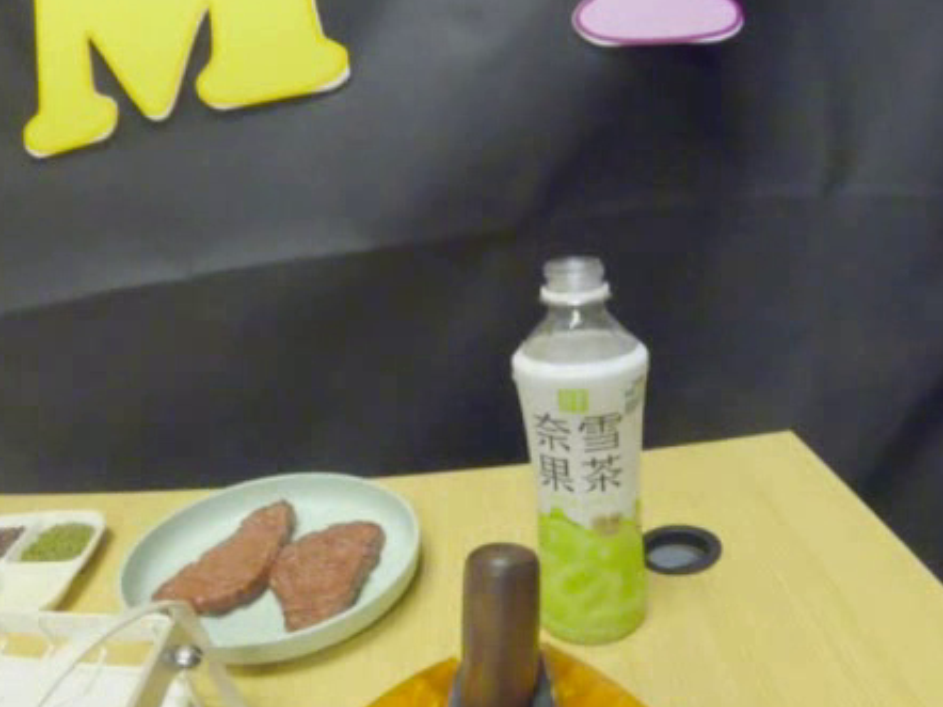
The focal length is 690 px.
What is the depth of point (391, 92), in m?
0.549
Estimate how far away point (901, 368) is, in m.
0.644
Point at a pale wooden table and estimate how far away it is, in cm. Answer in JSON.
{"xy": [867, 693], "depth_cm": 26.6}
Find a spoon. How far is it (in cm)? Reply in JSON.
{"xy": [500, 639], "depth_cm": 11.2}
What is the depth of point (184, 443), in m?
0.646
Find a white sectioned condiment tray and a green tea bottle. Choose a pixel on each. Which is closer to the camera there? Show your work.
White sectioned condiment tray: at (13, 558), depth ≈ 42.7 cm
Green tea bottle: at (581, 458), depth ≈ 29.2 cm
Comparison: 29.2 < 42.7
Closer to the camera: green tea bottle
